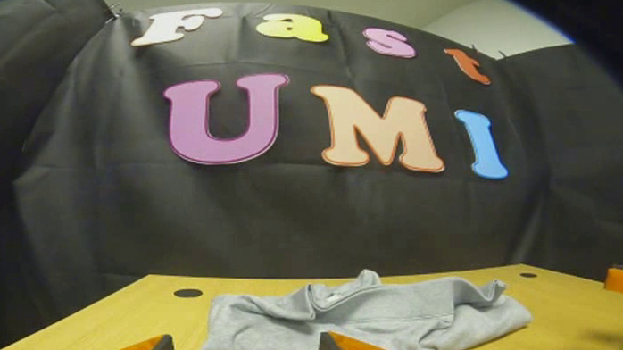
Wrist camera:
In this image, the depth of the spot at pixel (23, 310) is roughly 14 inches.
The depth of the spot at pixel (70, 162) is 20 inches.
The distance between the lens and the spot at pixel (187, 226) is 22 inches.
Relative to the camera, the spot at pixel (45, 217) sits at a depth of 18 inches.
